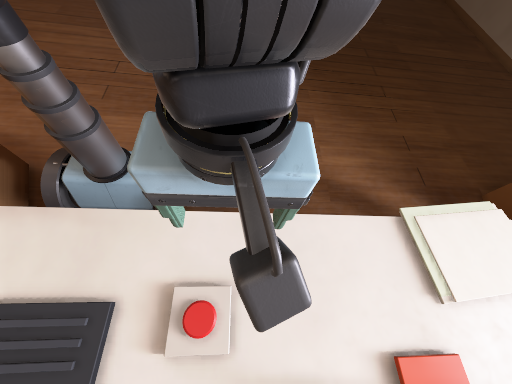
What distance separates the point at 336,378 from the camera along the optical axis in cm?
39.1

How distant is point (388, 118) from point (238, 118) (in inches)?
87.85

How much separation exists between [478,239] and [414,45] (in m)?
3.067

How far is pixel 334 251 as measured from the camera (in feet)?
1.648

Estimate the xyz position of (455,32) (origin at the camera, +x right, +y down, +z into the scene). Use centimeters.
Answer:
(265.3, -212.1, 287.8)

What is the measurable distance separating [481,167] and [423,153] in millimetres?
477

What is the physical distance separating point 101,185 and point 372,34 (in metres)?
3.232

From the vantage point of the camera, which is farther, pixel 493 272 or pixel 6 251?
pixel 493 272

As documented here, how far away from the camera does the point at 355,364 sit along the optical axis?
40.4 centimetres

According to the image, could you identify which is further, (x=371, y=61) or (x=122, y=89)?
(x=371, y=61)

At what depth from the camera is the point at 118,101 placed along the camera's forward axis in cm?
163.4

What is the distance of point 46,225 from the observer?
0.459 meters

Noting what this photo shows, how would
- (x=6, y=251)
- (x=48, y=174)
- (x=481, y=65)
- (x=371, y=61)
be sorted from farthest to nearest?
(x=481, y=65), (x=371, y=61), (x=48, y=174), (x=6, y=251)

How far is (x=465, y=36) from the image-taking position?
2854 millimetres

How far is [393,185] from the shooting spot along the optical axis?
1549 mm

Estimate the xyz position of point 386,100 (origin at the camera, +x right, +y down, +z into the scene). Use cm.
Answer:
(121.3, -85.0, 201.1)

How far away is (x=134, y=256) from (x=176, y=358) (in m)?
0.206

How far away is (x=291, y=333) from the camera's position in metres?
0.416

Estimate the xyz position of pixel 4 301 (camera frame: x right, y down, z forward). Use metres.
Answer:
(-0.453, 0.197, 0.390)

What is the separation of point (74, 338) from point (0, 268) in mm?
217

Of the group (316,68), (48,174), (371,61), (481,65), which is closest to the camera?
(48,174)

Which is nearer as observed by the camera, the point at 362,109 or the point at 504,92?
the point at 362,109

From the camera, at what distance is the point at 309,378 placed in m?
0.386
